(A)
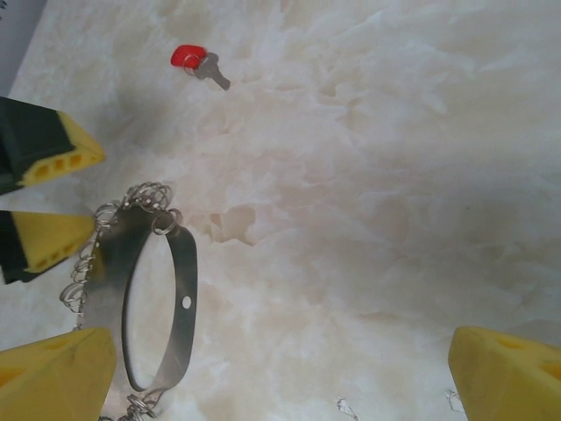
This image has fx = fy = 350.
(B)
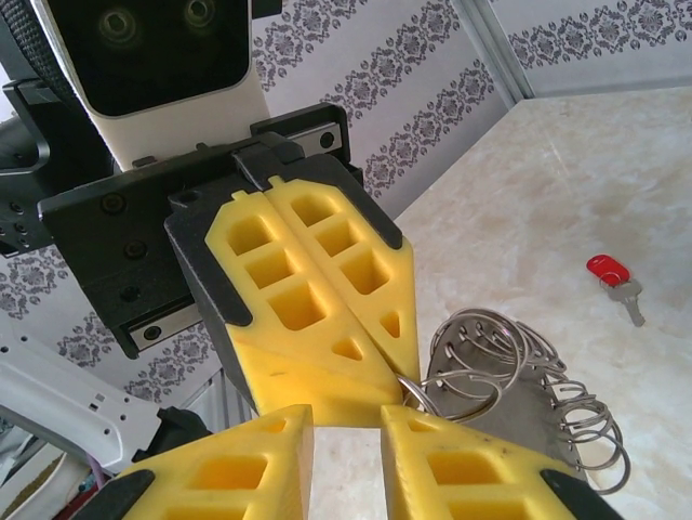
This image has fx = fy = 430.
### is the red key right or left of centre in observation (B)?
right

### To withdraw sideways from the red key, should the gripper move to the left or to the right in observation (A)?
right

